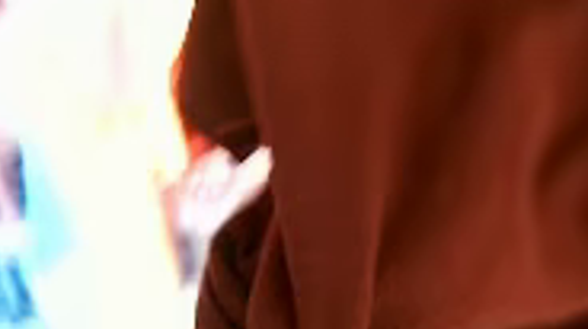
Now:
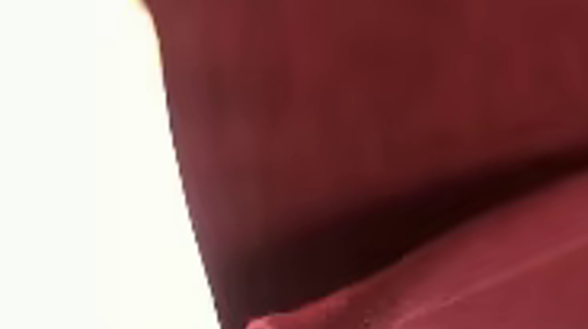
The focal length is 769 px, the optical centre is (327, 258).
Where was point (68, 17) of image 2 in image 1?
[33, 145]
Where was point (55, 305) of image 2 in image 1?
[103, 321]
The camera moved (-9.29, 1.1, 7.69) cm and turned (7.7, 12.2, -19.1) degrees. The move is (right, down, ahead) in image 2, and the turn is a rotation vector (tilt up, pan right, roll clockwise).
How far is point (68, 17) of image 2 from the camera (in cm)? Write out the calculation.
Same point in image 1: (33, 145)
Lens distortion: small
Without the rotation = (33, 145) rotated by (-7.7, -12.2, 19.1) degrees = (-120, 115)
Parallax in x = -120 - 68 = -188 px
Pixels from centre = -120 - 327 = -447 px
Depth = (focal length * move right - pixels from centre * move ahead) / parallax = (769 * (-9.29) - (-447) * 7.69) / (-188) = (-7144.01 - (-3437.43)) / (-188) = -3706.58 / (-188) = 19.7 cm
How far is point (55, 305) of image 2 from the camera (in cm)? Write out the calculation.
Same point in image 1: (103, 321)
Lens distortion: small
Without the rotation = (103, 321) rotated by (-7.7, -12.2, 19.1) degrees = (-119, 321)
Parallax in x = -119 - 55 = -174 px
Pixels from centre = -119 - 327 = -446 px
Depth = (focal length * move right - pixels from centre * move ahead) / parallax = (769 * (-9.29) - (-446) * 7.69) / (-174) = (-7144.01 - (-3429.74)) / (-174) = -3714.27 / (-174) = 21.3 cm
